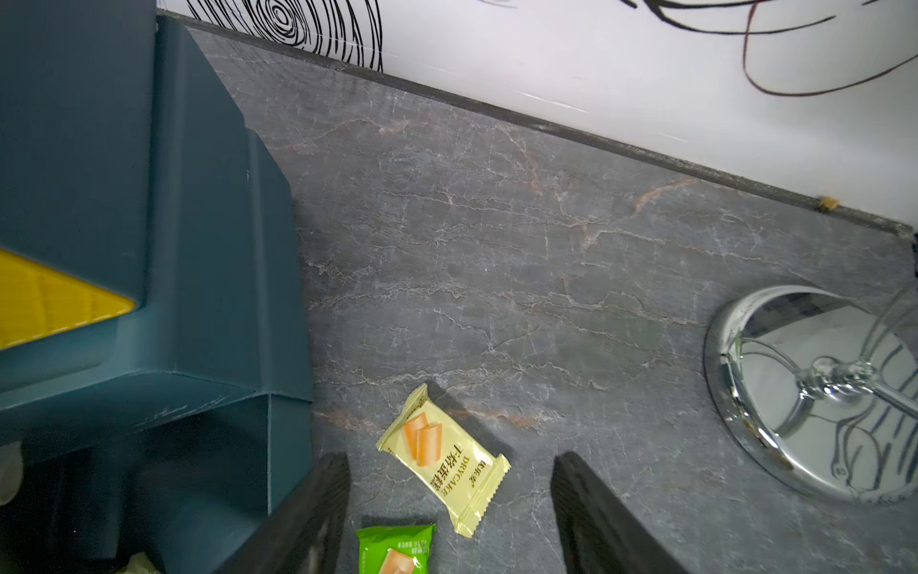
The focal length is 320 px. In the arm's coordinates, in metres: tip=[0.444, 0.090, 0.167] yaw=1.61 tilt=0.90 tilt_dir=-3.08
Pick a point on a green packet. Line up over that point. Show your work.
Green packet: at (393, 546)
Where the gripper would land: (456, 456)
Error right in the picture: about -0.041 m
Error up in the picture: about -0.049 m
Picture right, in the arm's axes = (cos(yaw), sin(yaw)) = (cos(1.61), sin(1.61)) = (-0.039, 0.999)
Picture up, in the arm's axes = (-sin(yaw), cos(yaw)) = (-0.999, -0.039)
Move = error right * picture right + error up * picture up = -0.041 * (-0.039, 0.999) + (-0.049) * (-0.999, -0.039) = (0.051, -0.039) m
New position = tip + move = (0.444, 0.090) + (0.051, -0.039) = (0.495, 0.051) m
Distance to move = sqrt(0.051^2 + (-0.039)^2) = 0.064 m
Lined up before the move (within 0.02 m)? 0.064 >= 0.02, so no
